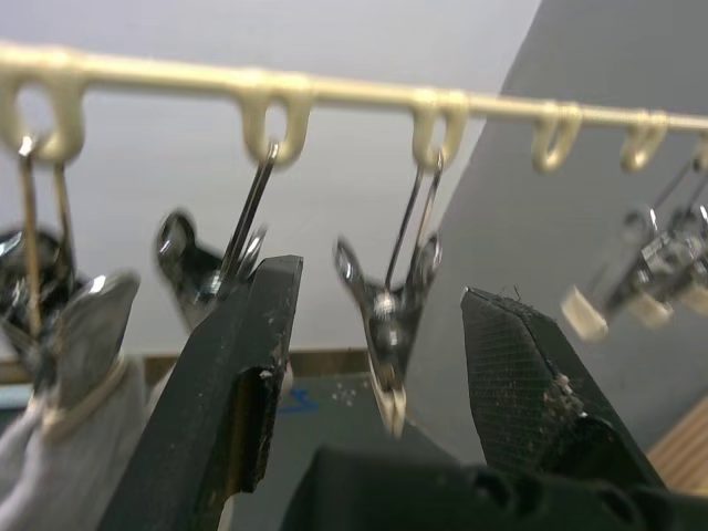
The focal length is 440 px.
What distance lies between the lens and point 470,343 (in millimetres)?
102

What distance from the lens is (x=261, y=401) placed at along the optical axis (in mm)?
66

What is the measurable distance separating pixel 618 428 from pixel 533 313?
27mm

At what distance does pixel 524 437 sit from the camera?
7.4cm

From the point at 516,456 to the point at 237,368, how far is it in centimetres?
5.0

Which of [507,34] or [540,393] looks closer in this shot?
[540,393]

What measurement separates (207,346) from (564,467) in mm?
59

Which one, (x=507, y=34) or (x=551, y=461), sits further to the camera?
(x=507, y=34)

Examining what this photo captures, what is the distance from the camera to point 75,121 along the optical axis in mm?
139

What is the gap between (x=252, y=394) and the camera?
2.59 inches

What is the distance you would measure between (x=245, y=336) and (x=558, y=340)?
5.5 centimetres

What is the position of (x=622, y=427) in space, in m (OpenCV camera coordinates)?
(0.040, 0.025, 0.065)

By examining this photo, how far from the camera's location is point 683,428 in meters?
0.49

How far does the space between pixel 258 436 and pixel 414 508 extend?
0.03 m

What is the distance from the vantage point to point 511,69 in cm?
91.4

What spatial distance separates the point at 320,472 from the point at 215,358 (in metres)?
0.02

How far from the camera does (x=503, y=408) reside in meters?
0.08

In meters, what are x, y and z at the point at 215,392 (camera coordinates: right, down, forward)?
(-0.020, 0.018, 0.062)

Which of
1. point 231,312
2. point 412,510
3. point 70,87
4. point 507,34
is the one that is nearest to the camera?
point 412,510

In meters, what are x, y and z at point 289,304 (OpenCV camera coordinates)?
(-0.012, 0.007, 0.079)

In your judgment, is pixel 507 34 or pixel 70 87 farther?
pixel 507 34

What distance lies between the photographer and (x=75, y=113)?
0.444 ft

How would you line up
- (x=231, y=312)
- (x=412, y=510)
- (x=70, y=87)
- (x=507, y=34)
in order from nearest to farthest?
(x=412, y=510), (x=231, y=312), (x=70, y=87), (x=507, y=34)
